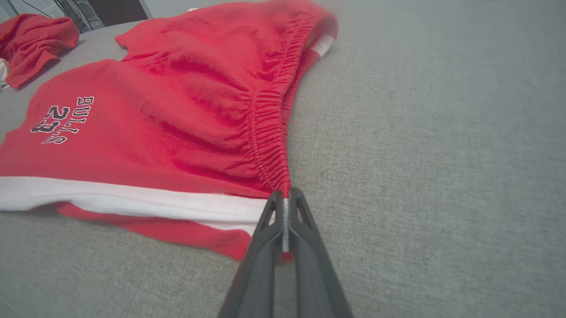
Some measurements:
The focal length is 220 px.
Depth-wise, the spot at [183, 266] or the spot at [395, 27]: which comes first? Return JSON.
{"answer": "spot at [183, 266]"}

Please give distance of the spot at [183, 266] from the spot at [454, 185]. Answer in m. Return JSON.
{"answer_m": 0.15}

Camera-to-spot at [158, 150] range, in m? Return JSON.
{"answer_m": 0.15}

